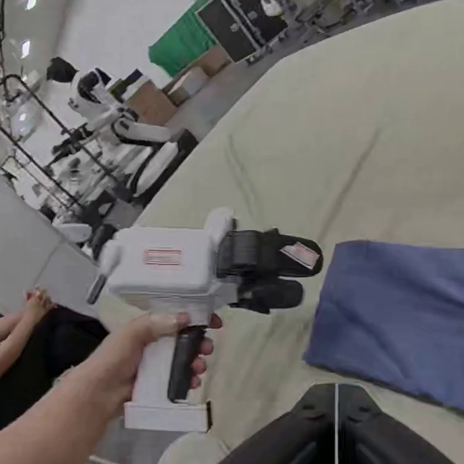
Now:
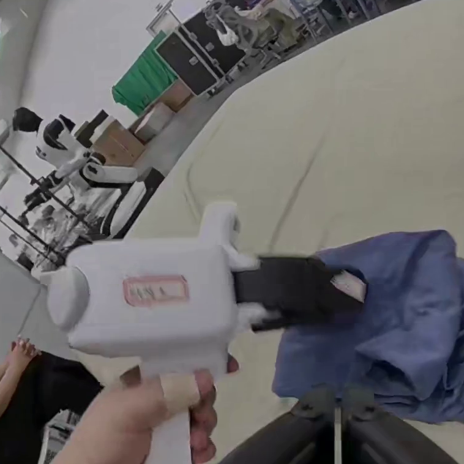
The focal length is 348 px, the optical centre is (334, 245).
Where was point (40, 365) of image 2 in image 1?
[55, 318]
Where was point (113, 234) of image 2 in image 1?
[140, 192]
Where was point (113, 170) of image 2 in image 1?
[145, 128]
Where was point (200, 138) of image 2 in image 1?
[243, 103]
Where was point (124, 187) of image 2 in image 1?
[155, 145]
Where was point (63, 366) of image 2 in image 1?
[80, 321]
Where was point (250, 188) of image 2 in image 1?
[302, 157]
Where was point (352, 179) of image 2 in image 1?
[422, 161]
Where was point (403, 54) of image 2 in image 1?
out of view
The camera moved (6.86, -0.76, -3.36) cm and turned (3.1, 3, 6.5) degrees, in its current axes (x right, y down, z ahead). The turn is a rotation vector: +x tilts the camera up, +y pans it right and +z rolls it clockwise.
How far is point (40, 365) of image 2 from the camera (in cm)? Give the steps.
Same point in image 1: (55, 318)
Lens distortion: too large to triangulate
Depth by eye ≈ 91.6 cm
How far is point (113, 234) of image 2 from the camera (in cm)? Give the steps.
Same point in image 1: (140, 192)
Lens distortion: too large to triangulate
Depth by eye ≈ 242.2 cm
